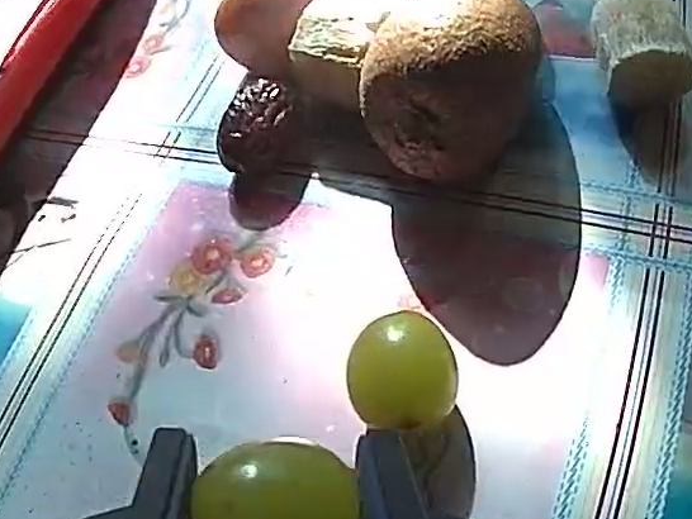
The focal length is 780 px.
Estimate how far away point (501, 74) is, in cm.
17.4
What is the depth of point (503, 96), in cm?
17.7
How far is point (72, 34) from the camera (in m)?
0.269
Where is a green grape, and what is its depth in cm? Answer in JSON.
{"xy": [275, 506], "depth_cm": 11.3}
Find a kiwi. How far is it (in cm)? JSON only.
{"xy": [451, 66], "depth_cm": 17.0}
